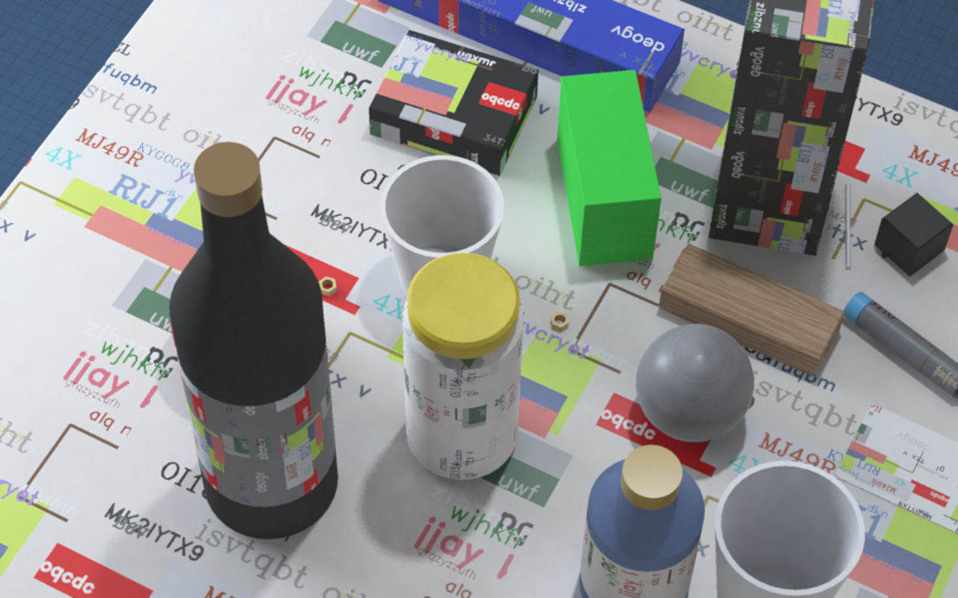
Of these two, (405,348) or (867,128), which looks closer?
(405,348)

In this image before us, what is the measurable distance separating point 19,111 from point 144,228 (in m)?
0.934

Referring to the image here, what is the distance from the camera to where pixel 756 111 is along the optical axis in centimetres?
124.8

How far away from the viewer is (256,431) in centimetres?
114.5

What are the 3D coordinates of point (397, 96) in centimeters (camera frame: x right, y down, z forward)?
(-5.0, -12.5, 138.0)

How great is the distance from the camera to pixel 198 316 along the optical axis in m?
1.084

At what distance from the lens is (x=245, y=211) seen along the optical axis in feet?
3.354

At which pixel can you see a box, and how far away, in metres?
(453, 102), 1.378 metres

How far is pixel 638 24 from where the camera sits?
1.405 metres

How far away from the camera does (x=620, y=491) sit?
1.141 meters

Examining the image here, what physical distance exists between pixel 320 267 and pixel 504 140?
0.136 metres

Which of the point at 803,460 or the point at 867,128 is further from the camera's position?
the point at 867,128

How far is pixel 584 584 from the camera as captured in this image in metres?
1.215

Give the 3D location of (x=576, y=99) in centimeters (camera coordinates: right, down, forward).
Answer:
(5.8, -11.9, 133.6)

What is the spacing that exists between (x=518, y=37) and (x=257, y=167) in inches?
16.98

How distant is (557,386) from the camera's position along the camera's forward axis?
51.35 inches

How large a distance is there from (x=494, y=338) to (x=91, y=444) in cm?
27.0
